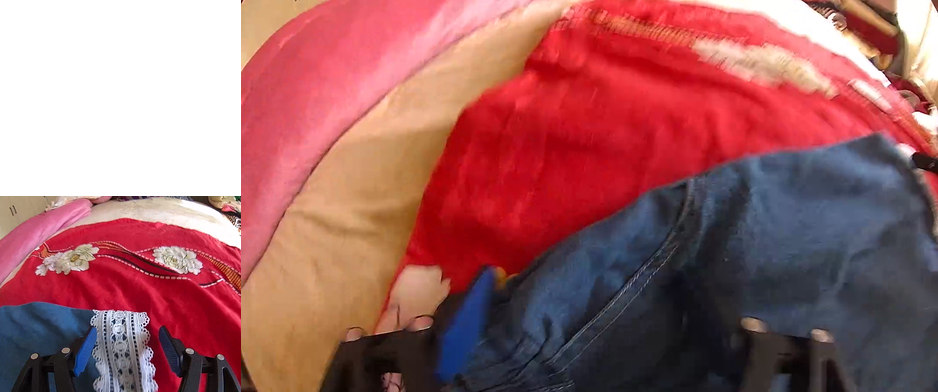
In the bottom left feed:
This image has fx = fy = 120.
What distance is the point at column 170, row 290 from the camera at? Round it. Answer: Roughly 14 cm.
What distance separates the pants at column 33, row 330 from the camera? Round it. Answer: About 13 cm from the camera.
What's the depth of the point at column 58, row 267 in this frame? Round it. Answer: The point at column 58, row 267 sits about 23 cm away.
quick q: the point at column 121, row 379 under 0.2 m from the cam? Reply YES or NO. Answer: YES
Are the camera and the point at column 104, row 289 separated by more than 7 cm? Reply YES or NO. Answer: YES
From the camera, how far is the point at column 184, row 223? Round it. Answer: Maybe 30 cm.
